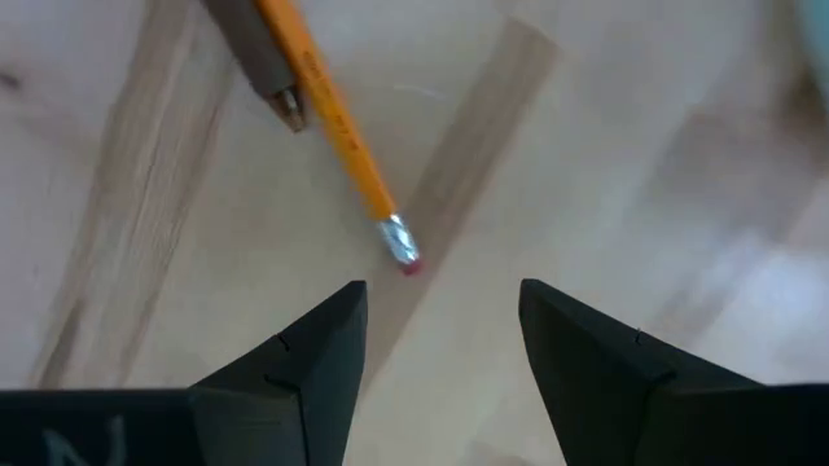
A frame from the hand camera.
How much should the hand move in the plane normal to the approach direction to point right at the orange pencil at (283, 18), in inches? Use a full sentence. In the tool frame, pointing the fingers straight at the orange pencil at (283, 18) calls for a shift of 1.7 in to the left and 2.7 in up.
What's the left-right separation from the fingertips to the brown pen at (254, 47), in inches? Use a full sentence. Laterally, the brown pen at (254, 47) lies away from the gripper tips by 1.9 in to the left.
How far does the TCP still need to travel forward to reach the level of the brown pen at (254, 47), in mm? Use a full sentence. In the pointing direction, the distance still to close between the jaws and the brown pen at (254, 47) is 16 mm.
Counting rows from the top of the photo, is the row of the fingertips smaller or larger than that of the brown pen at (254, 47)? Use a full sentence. The row number is larger for the fingertips.
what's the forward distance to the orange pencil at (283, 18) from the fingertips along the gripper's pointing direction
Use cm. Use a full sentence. Ignoring sideways offset, the orange pencil at (283, 18) is ahead of the fingertips along the approach axis by 1.7 cm.
